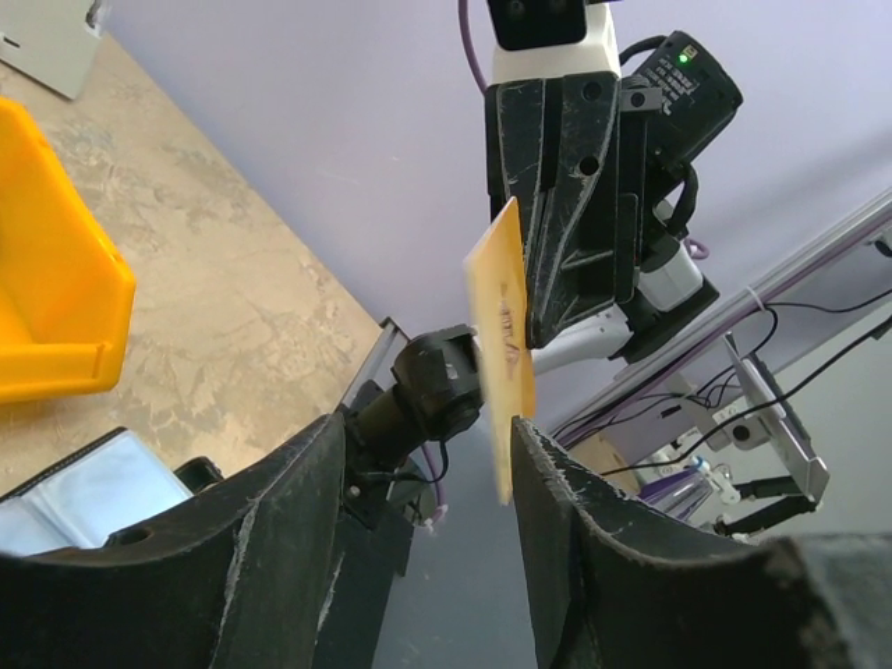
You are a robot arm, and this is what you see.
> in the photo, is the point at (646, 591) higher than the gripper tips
no
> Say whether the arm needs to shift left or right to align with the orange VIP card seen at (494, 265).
right
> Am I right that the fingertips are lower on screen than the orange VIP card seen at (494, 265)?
yes
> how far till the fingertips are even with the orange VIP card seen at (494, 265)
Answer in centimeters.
3.6
